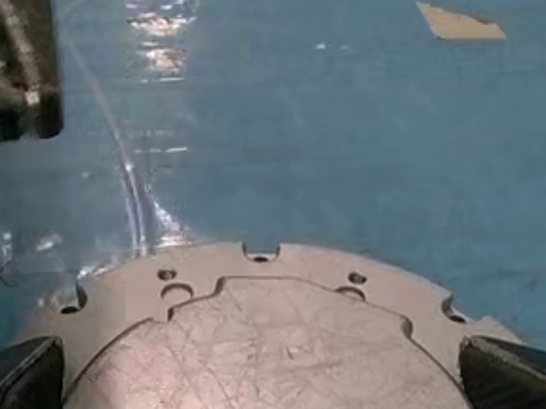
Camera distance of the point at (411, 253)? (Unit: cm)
Somewhere near 18.7 cm.
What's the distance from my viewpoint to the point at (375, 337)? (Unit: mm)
100 mm, roughly.
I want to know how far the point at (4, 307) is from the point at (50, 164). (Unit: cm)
It's about 5.5 cm.
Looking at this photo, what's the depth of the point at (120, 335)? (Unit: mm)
The point at (120, 335) sits about 97 mm away.
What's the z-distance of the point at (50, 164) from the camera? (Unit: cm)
The point at (50, 164) sits about 20.9 cm away.
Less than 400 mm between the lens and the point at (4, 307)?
yes
